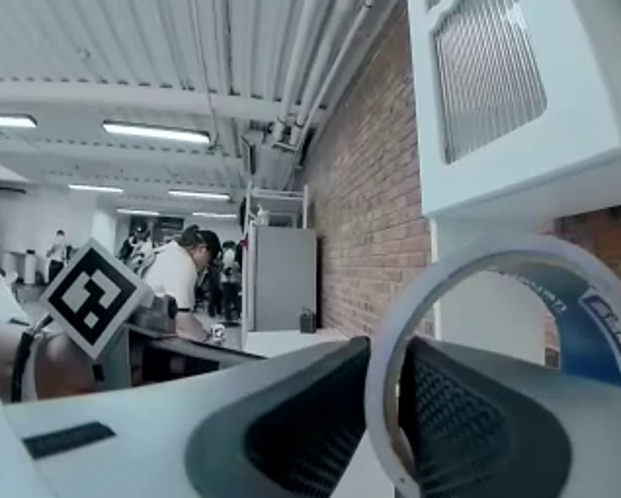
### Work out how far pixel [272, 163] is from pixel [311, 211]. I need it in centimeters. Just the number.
109

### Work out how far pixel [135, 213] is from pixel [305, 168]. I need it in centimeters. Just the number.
265

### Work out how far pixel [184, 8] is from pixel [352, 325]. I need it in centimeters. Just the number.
239

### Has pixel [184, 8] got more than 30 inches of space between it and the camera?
yes

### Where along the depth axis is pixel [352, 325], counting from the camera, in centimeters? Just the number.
177

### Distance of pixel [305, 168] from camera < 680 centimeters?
yes

